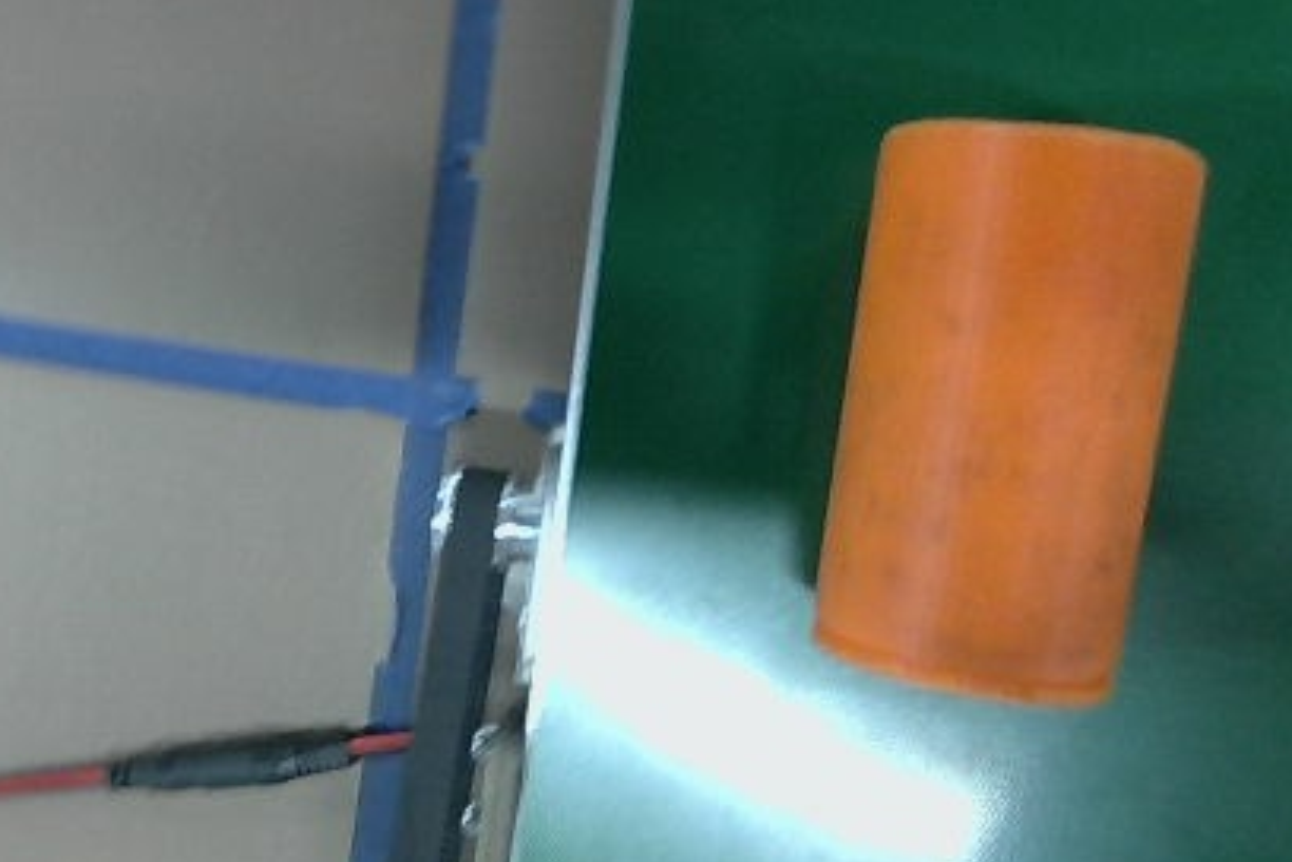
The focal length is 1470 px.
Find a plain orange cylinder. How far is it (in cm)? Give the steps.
Pixel: (1008, 407)
Opposite edges: (959, 691), (1050, 124)
Size in the image = √((1050 - 959)² + (691 - 124)²) = 574 px
True size ≈ 8.5 cm
Distance from the camera = focal length · true size / size in the image = 1470 · 8.5 / 574 = 21.8 cm
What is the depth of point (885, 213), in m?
0.234
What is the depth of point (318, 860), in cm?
35.1
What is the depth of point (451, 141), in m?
0.322
